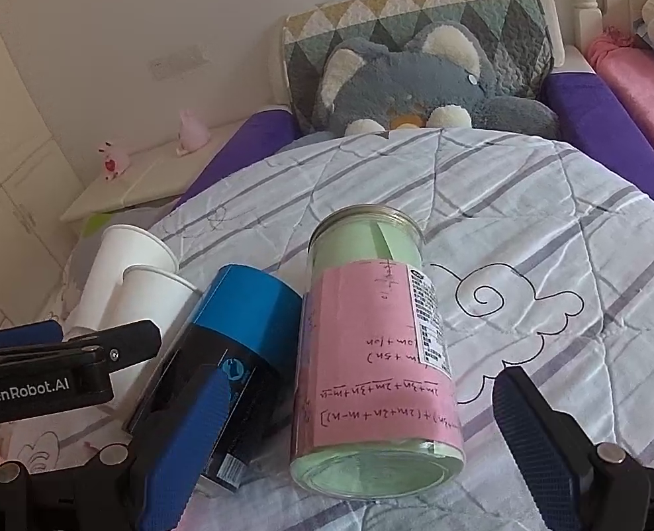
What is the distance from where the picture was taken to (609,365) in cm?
15.8

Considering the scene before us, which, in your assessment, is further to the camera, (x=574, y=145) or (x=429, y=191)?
(x=574, y=145)

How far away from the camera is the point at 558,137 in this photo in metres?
0.61

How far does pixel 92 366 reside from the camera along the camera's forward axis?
0.13 m

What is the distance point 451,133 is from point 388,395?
0.30m

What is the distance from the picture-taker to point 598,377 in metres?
0.16

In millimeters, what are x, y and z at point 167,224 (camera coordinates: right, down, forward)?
(-174, -45, 420)

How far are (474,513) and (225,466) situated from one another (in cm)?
10.9

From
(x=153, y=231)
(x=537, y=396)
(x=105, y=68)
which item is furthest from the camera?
(x=105, y=68)

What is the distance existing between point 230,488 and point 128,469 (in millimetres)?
112

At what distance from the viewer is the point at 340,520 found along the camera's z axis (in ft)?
0.51

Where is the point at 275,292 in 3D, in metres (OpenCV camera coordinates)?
(-0.026, 0.014, 0.205)

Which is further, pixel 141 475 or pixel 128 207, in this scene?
pixel 128 207

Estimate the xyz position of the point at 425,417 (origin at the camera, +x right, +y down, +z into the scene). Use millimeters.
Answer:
(32, 50, 124)

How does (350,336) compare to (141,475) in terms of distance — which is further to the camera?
(350,336)

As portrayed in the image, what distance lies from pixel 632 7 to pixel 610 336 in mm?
1075

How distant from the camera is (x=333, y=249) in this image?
0.20 m

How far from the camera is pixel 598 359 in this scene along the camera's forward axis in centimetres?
16.3

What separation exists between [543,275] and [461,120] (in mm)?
613

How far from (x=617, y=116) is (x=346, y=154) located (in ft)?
1.72

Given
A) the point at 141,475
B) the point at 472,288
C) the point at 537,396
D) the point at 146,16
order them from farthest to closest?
the point at 146,16
the point at 472,288
the point at 537,396
the point at 141,475

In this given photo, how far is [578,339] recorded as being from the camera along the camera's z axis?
0.577 feet

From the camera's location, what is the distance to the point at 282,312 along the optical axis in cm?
20.3
